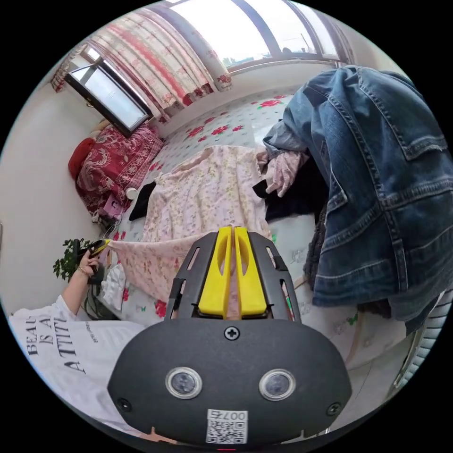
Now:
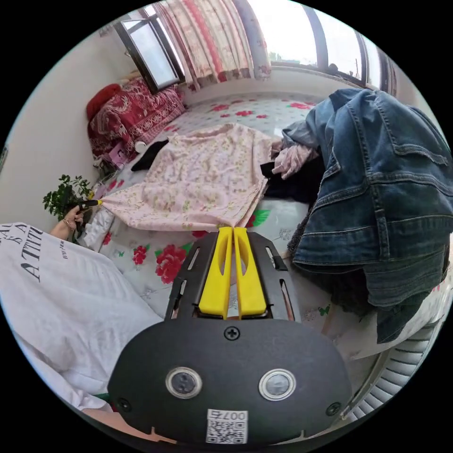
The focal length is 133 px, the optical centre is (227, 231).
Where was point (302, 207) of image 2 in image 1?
[308, 221]
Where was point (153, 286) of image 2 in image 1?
hidden
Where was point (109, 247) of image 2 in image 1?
[130, 303]
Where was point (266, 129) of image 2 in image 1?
[246, 140]
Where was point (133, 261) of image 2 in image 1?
[157, 315]
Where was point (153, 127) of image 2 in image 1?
[138, 170]
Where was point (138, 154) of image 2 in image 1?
[132, 200]
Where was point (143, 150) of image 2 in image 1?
[135, 196]
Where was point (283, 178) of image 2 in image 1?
[279, 195]
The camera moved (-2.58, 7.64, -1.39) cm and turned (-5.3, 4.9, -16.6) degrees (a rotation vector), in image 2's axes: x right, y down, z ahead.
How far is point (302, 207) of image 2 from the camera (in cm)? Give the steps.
Match in image 1: (308, 221)
Lens distortion: too large to triangulate
Estimated depth ≈ 37.8 cm
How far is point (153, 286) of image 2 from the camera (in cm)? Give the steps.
Match in image 1: hidden, so can't triangulate
Estimated depth ≈ 38.2 cm
